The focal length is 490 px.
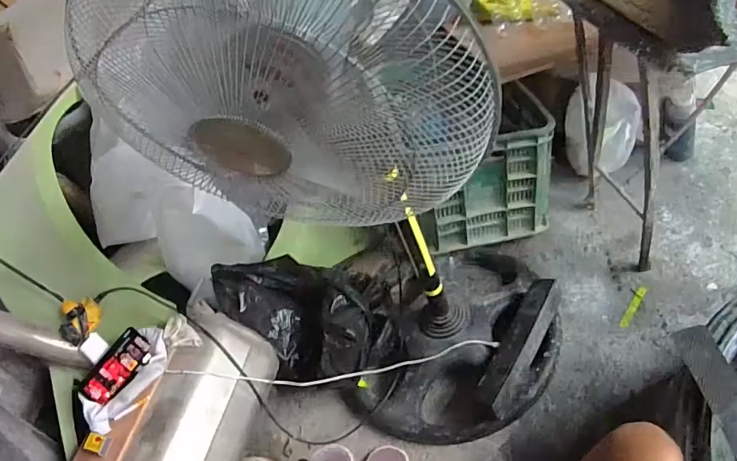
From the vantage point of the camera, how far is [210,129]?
0.48 meters

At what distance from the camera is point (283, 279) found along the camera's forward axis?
3.357 ft

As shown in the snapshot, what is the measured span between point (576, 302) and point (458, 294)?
27.6 cm

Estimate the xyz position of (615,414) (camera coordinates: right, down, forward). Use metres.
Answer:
(0.491, 0.332, 0.815)

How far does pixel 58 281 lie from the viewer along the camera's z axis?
0.83 meters

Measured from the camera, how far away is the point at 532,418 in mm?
869

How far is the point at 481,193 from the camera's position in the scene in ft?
3.69

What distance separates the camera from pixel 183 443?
751 mm

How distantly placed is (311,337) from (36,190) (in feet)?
2.22

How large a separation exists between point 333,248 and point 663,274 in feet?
2.72

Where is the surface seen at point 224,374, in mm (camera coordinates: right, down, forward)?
(-264, 266, 854)

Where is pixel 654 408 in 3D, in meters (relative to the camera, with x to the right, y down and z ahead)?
(0.524, 0.291, 0.726)

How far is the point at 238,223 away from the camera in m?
1.08

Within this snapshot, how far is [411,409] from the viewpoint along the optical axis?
0.95 m

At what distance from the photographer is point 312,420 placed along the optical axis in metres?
1.02

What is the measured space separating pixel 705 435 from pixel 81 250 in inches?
45.47
